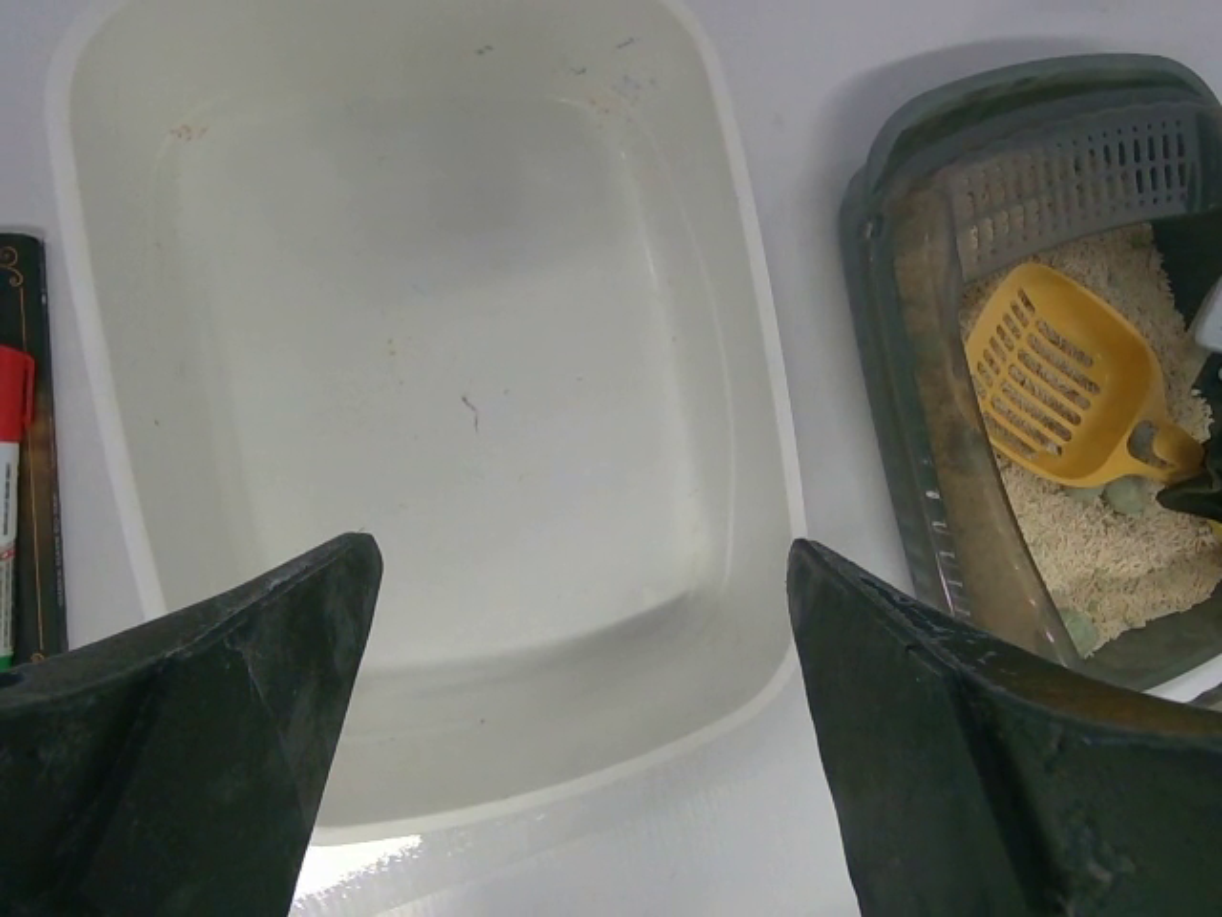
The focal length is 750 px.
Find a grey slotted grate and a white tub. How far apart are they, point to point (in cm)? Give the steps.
Grey slotted grate: pixel (1087, 182), depth ≈ 38.8 cm
White tub: pixel (440, 383), depth ≈ 38.1 cm
Difference across the image ≈ 35.4 cm
Depth difference = 38.8 - 38.1 = 0.7 cm
Straight-line distance = √(difference across the image² + depth difference²) = √(35.4² + 0.7²) = 35.4 cm
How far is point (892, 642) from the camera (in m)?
0.098
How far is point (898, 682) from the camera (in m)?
0.095
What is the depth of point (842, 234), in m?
0.423
